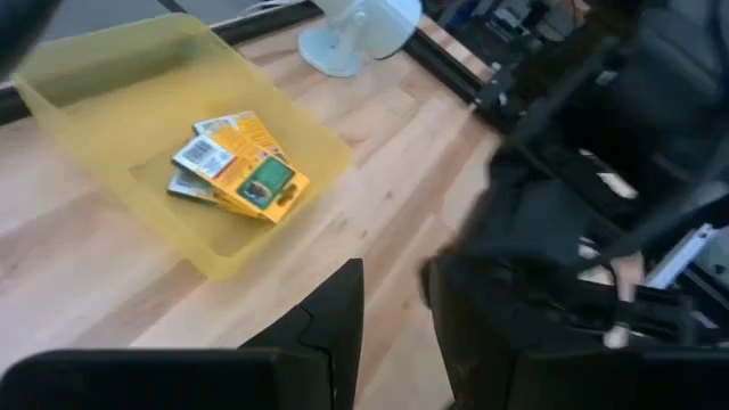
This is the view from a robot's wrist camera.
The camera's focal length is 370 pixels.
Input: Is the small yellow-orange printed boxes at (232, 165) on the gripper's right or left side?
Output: Left
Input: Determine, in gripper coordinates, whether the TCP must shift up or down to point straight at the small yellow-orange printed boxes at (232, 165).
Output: Down
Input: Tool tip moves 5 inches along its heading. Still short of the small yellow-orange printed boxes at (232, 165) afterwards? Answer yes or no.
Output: Yes
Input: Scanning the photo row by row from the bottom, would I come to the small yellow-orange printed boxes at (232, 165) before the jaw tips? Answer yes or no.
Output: No
